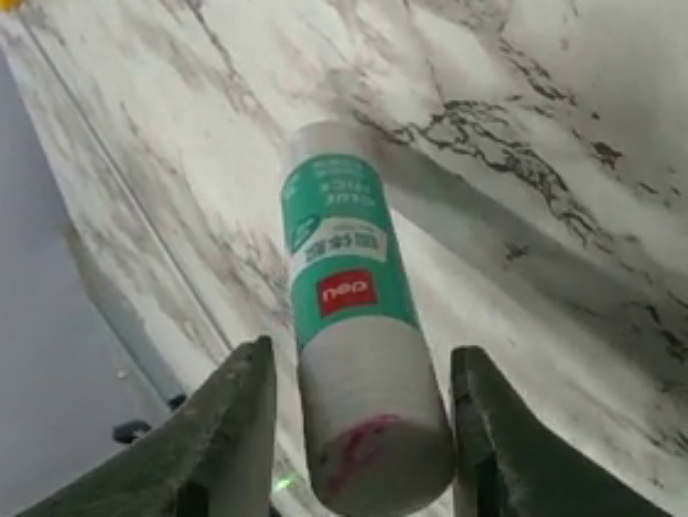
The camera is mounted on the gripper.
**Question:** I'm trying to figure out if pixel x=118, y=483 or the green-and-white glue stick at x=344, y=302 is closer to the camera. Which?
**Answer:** pixel x=118, y=483

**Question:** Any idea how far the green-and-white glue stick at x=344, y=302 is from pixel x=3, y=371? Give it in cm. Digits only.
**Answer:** 66.5

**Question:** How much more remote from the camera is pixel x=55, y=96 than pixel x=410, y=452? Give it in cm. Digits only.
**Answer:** 36.1

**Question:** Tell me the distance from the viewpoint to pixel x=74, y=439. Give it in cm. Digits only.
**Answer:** 82.0

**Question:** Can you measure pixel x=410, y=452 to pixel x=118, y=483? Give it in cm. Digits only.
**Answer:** 4.9

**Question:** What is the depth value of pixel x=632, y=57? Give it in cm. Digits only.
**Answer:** 11.3

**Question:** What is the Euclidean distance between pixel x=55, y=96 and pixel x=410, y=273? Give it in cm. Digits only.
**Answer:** 34.2

